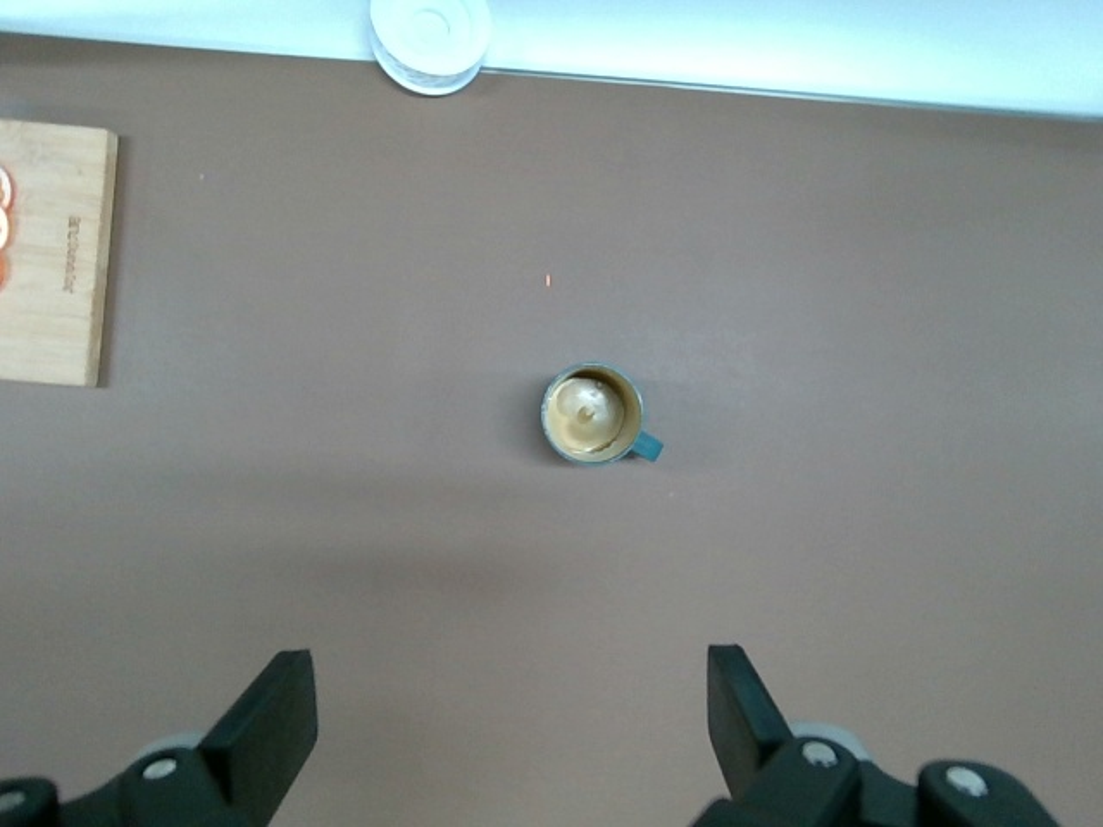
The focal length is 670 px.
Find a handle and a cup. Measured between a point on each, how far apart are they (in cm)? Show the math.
Handle: at (645, 447), depth: about 60.0 cm
Cup: at (592, 412), depth: about 61.7 cm
Offset in the image plane: about 5.6 cm
Depth offset = 61.7 - 60.0 = 1.7 cm
Total distance = sqrt(offset in the image plane^2 + depth offset^2) = sqrt(5.6^2 + 1.7^2) = 5.9 cm
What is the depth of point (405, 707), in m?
0.619
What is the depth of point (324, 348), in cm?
61.7
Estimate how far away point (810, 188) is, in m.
0.616
